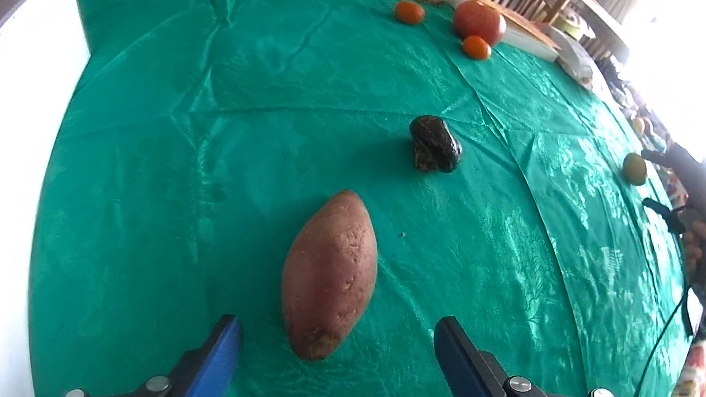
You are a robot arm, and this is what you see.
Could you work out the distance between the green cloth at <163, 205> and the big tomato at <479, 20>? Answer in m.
0.380 m
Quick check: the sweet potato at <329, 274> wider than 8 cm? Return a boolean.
false
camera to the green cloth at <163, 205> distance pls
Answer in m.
0.145 m
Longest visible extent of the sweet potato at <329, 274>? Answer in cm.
7.1 cm
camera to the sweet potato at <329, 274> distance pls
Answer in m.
0.115 m
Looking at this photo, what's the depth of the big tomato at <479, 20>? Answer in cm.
27.8 cm
